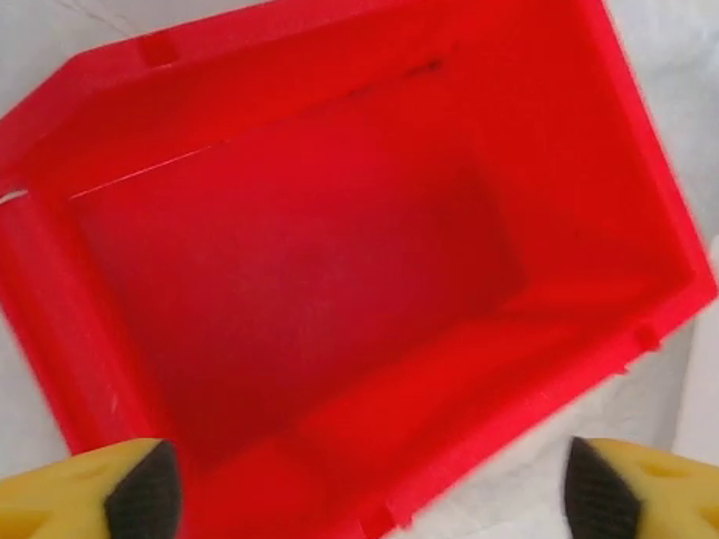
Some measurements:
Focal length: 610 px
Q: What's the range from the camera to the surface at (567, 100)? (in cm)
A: The z-distance from the camera to the surface at (567, 100) is 19 centimeters.
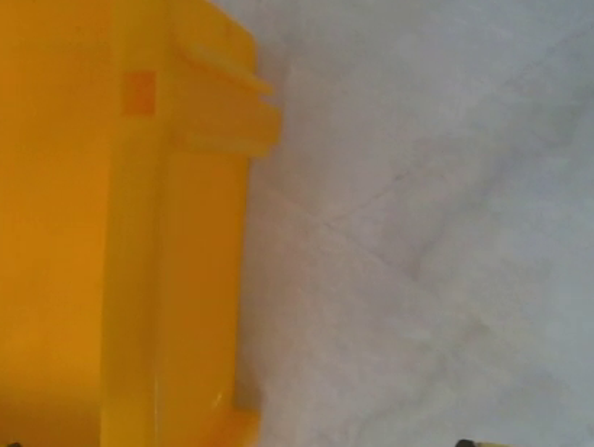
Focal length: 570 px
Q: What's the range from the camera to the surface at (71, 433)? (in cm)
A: The z-distance from the camera to the surface at (71, 433) is 19 centimeters.
